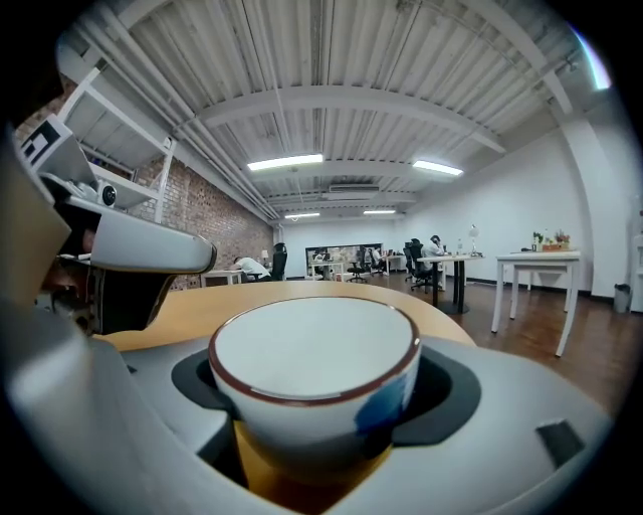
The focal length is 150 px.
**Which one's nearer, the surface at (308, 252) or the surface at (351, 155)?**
surface at (351, 155)

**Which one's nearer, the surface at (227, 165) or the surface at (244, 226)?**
surface at (227, 165)

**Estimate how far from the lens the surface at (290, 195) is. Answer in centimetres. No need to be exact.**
395

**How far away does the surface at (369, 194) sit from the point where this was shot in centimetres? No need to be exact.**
356

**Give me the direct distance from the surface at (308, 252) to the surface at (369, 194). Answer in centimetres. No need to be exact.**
228

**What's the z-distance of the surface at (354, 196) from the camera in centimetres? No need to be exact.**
368

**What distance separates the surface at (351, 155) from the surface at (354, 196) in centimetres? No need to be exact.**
128

